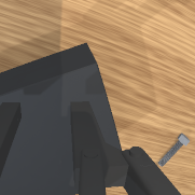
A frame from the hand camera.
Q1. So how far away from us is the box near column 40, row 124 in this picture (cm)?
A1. 13.2 centimetres.

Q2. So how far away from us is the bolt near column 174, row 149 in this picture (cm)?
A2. 23.2 centimetres.

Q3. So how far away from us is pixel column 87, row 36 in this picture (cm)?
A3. 17.7 centimetres.

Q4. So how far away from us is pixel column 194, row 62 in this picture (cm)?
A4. 20.1 centimetres.

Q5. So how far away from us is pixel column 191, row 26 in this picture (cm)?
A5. 18.6 centimetres.

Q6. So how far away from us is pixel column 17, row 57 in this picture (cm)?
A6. 17.6 centimetres.

